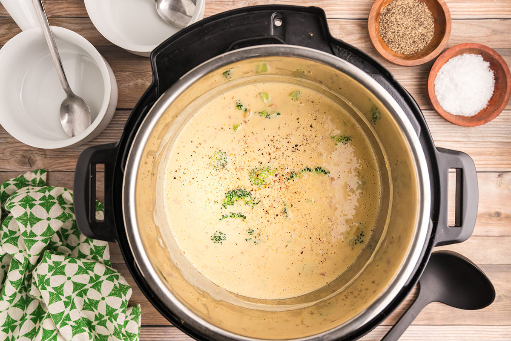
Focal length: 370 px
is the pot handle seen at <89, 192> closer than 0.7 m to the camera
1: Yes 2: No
1

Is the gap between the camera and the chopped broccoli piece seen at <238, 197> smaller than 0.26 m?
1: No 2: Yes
1

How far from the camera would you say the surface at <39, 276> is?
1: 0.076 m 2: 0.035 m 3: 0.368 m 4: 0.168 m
3

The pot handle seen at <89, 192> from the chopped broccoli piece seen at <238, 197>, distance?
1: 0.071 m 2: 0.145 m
2

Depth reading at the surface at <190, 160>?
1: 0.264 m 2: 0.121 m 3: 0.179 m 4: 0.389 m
4

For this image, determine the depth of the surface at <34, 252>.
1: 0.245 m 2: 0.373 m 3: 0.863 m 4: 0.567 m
2

